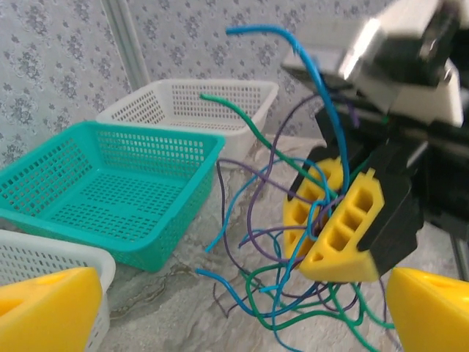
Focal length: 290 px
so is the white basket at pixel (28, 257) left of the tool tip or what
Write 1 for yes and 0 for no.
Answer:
1
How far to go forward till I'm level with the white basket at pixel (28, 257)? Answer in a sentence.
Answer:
The white basket at pixel (28, 257) lies ahead of the gripper tips, along the gripper axis, by 0.206 m.
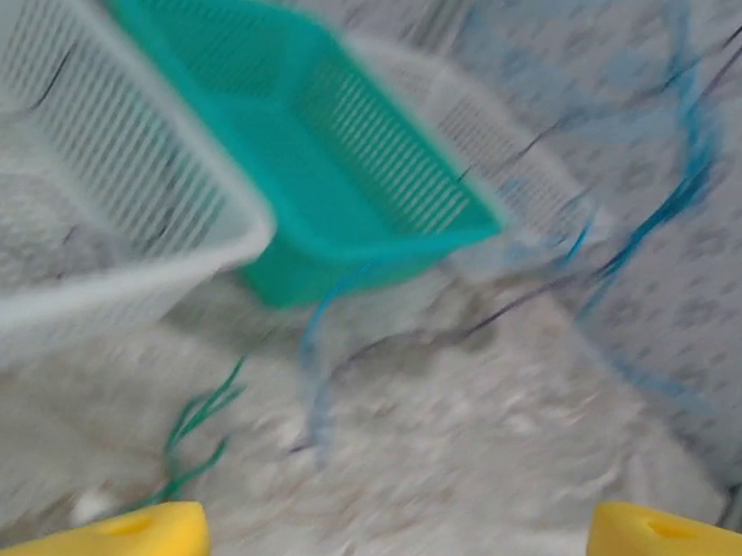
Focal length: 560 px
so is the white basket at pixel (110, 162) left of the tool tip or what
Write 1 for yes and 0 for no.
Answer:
1
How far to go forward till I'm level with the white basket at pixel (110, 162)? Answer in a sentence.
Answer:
The white basket at pixel (110, 162) lies ahead of the gripper tips, along the gripper axis, by 0.336 m.
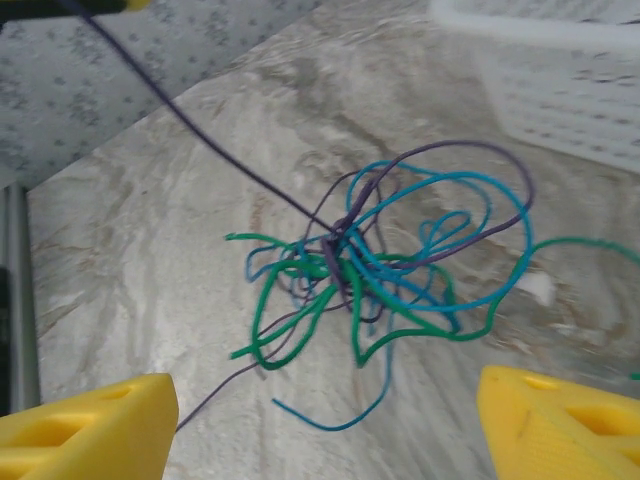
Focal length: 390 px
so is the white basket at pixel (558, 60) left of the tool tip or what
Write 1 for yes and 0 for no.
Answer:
0
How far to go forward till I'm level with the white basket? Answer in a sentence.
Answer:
The white basket lies ahead of the gripper tips, along the gripper axis, by 0.143 m.
